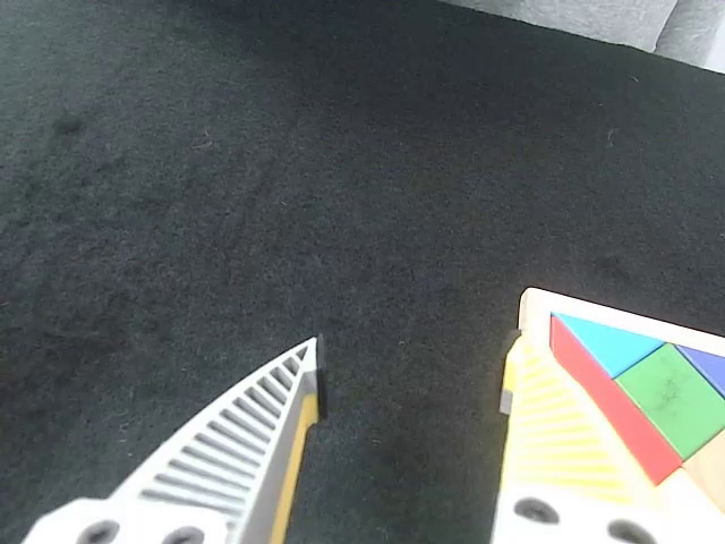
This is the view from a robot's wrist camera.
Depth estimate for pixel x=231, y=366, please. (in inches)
7.6in.

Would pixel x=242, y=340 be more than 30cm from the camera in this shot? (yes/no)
No.

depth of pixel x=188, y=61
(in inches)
11.5in.

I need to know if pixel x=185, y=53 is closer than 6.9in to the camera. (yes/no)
No.

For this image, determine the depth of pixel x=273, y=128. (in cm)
26.8cm.

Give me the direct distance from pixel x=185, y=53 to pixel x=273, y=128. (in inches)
3.1in.

